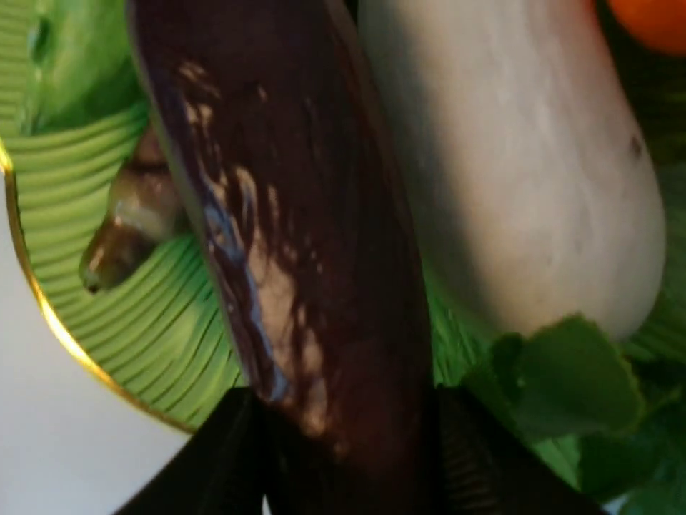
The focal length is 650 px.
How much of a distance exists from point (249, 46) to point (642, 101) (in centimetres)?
11.1

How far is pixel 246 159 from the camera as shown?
0.098 m

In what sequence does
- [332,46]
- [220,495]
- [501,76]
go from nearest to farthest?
1. [220,495]
2. [332,46]
3. [501,76]

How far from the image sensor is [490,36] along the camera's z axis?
0.122m

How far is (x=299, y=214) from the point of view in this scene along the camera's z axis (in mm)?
98

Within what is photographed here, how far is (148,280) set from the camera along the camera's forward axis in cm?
17.7

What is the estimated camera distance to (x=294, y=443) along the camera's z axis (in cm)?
10.1

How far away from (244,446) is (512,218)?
0.064 metres

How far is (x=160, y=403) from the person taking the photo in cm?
15.7

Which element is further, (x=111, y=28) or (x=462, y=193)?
(x=111, y=28)

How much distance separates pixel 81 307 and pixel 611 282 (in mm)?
125

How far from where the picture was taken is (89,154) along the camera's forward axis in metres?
0.172

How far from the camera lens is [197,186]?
101 mm

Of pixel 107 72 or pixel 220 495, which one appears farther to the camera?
pixel 107 72

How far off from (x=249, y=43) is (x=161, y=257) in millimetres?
95

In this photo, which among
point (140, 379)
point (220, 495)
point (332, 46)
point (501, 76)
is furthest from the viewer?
point (140, 379)

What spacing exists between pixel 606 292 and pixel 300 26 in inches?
2.88

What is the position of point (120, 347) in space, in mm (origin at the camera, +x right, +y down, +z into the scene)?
(-57, 23, 164)

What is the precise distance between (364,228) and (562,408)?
4.8 cm

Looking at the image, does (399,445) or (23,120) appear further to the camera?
(23,120)

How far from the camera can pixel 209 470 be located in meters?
0.086

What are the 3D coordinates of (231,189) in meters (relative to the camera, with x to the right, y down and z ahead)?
(-0.017, -0.010, 0.099)

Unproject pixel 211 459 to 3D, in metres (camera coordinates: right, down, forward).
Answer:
(-0.018, 0.028, 0.088)
